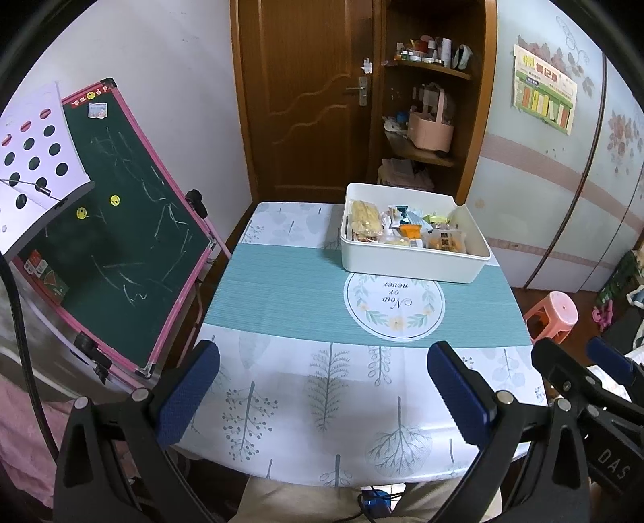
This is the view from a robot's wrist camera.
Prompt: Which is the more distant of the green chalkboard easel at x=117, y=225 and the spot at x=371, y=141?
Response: spot at x=371, y=141

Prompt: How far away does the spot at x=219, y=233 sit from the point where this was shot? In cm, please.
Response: 140.0

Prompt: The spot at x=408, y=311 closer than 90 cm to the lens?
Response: Yes

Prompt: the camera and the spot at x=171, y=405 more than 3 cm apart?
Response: Yes

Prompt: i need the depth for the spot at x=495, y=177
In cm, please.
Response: 82.3

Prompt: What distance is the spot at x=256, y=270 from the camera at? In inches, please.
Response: 20.0

